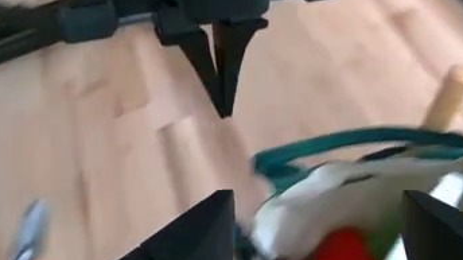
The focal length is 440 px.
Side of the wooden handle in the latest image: right.
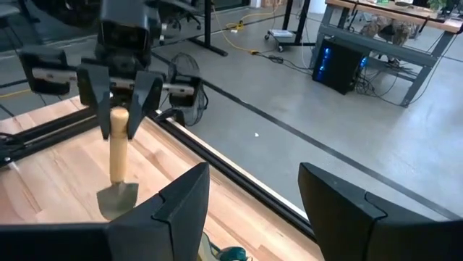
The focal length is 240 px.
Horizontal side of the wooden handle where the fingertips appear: right
